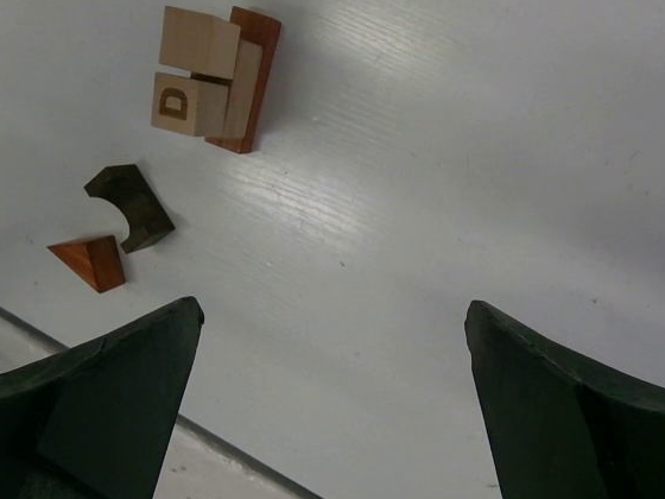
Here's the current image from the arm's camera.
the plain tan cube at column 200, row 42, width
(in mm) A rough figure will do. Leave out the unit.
39

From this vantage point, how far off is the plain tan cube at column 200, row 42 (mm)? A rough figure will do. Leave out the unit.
244

